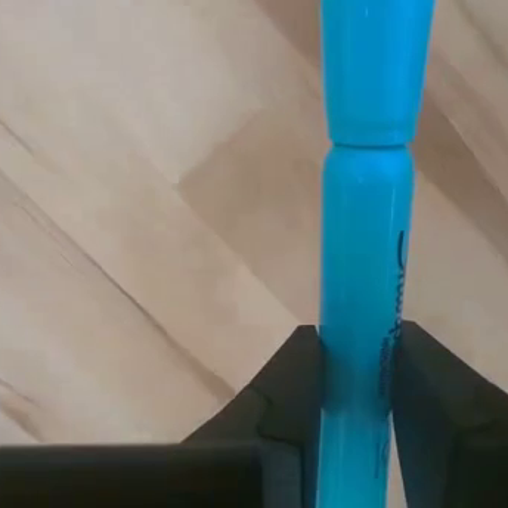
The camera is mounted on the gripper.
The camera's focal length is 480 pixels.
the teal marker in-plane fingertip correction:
Right by 0.1 centimetres, up by 6.5 centimetres
